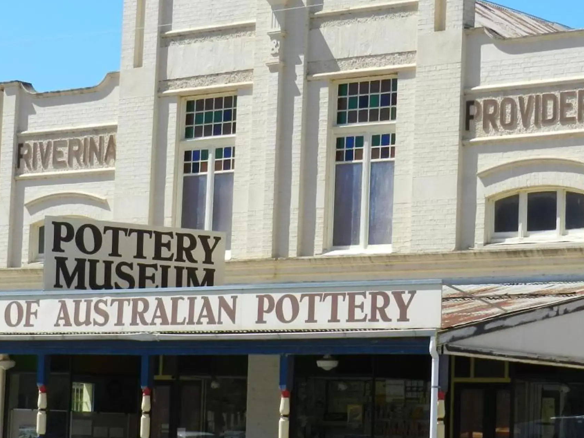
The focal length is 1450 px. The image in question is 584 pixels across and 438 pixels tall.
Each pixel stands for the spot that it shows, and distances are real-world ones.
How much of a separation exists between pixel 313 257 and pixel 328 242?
0.45 metres

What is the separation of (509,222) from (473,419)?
3.22 m

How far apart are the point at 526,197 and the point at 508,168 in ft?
1.73

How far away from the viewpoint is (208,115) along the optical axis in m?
26.3

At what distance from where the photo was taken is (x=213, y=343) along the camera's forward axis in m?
20.1

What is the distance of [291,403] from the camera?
2417cm

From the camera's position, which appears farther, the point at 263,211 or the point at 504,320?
the point at 263,211

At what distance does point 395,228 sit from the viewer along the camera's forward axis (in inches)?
932

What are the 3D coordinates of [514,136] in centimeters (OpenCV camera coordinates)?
(344, -127, 2242)

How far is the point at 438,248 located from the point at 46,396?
7.40 meters

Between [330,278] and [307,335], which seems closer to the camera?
[307,335]

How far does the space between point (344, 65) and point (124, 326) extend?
6.40 m

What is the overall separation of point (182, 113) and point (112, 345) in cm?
650

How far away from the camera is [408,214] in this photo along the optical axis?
77.3 ft

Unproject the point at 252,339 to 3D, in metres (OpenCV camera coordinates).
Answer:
(-0.53, 1.63, 19.58)

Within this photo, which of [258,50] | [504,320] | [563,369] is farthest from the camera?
[258,50]

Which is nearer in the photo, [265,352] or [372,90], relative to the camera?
[265,352]

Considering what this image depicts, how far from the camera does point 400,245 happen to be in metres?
23.6

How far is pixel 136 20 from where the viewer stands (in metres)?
27.2

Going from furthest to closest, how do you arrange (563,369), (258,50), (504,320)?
(258,50) > (563,369) > (504,320)

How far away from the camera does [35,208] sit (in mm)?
28276

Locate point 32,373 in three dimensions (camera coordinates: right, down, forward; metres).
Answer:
(-5.06, 3.01, 28.24)

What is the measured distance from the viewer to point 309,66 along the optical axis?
24.9 m
